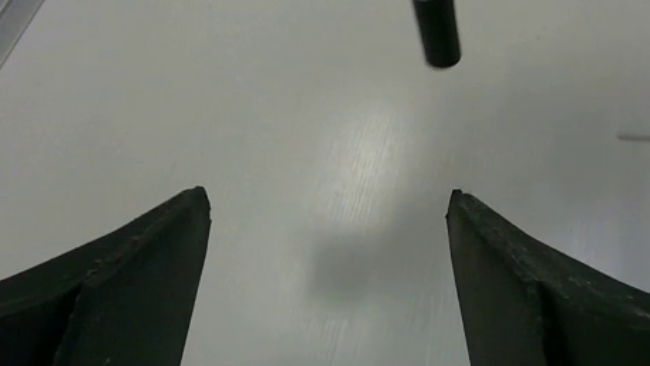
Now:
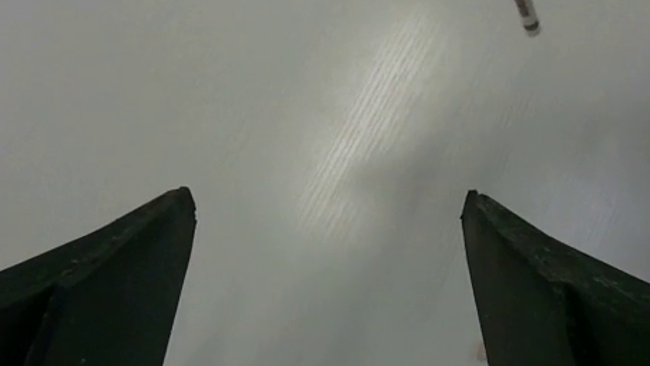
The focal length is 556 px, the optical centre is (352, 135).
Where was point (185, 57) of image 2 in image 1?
[213, 169]
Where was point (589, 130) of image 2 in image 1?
[615, 161]
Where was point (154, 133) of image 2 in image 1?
hidden
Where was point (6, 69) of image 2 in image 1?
[28, 218]
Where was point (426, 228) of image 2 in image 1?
hidden
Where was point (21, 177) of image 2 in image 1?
hidden
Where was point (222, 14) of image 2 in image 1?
[241, 122]
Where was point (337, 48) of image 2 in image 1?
[359, 132]
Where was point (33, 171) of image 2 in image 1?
hidden
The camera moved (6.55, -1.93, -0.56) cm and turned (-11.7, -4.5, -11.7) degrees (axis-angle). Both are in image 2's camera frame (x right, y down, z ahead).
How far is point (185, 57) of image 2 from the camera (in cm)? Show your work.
Match in image 1: (213, 169)
Lens distortion: small
Corrected for the turn = (213, 169) rotated by (11.7, 4.5, 11.7) degrees = (265, 31)
Disparity in x = 265 - 185 = 80 px
Pixels from centre = 265 - 352 = -87 px
Depth = (focal length × move right - pixels from centre × move ahead) / disparity = (556 × 6.55 - (-87) × (-0.56)) / 80 = (3641.8 - 48.72) / 80 = 3593.08 / 80 = 44.9 cm
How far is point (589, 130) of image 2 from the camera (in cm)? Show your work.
Match in image 1: (615, 161)
Lens distortion: small
Corrected for the turn = (615, 161) rotated by (11.7, 4.5, 11.7) degrees = (671, 106)
Disparity in x = 671 - 589 = 82 px
Pixels from centre = 671 - 352 = 319 px
Depth = (focal length × move right - pixels from centre × move ahead) / disparity = (556 × 6.55 - 319 × (-0.56)) / 82 = (3641.8 - (-178.64)) / 82 = 3820.44 / 82 = 46.6 cm
